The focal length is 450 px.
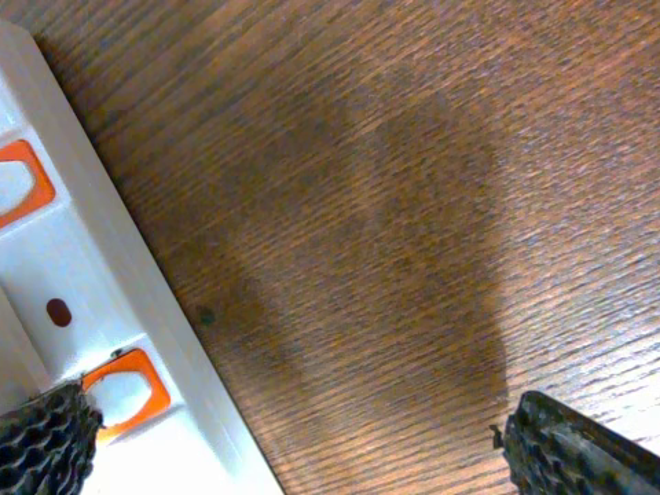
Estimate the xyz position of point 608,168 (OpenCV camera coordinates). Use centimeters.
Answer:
(5.9, -1.7, 9.7)

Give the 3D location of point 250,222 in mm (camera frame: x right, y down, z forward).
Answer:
(-21, -7, 115)

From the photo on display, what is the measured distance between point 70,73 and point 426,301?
0.370 ft

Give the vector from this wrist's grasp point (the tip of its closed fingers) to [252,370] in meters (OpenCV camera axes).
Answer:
(-0.015, -0.001, 0.026)

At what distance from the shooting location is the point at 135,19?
112 millimetres

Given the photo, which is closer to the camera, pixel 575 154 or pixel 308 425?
pixel 575 154

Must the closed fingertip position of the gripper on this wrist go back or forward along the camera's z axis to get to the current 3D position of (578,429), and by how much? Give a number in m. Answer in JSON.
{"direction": "back", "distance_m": 0.019}

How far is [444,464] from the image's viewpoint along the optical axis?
115 millimetres

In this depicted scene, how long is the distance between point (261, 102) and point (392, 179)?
3.7 cm

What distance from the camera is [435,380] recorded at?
0.112 metres

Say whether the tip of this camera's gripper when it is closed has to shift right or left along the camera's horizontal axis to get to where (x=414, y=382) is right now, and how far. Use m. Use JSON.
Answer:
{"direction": "right", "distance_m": 0.027}

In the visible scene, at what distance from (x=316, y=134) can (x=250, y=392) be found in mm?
71

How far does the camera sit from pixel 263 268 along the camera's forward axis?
0.382 feet

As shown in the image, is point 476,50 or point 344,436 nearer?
point 476,50

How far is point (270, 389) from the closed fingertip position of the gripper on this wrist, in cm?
2.9

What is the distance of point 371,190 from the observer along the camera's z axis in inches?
4.25

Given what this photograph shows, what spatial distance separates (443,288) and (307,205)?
39 millimetres

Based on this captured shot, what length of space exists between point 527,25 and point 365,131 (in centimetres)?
4.0

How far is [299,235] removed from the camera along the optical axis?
113 millimetres

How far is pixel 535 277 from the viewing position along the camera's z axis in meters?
0.103

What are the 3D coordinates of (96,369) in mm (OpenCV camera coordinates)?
(-53, 28, 98)

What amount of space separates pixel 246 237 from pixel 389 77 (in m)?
0.052

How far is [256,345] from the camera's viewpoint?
0.120m

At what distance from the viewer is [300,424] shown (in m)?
0.121

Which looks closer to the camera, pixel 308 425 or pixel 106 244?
pixel 106 244
